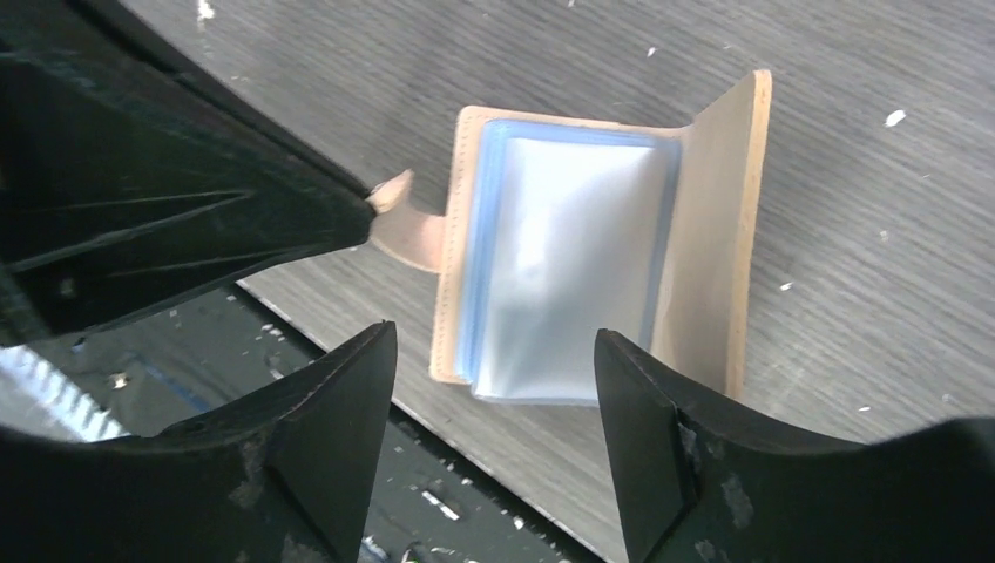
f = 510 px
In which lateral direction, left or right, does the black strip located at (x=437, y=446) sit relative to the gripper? left
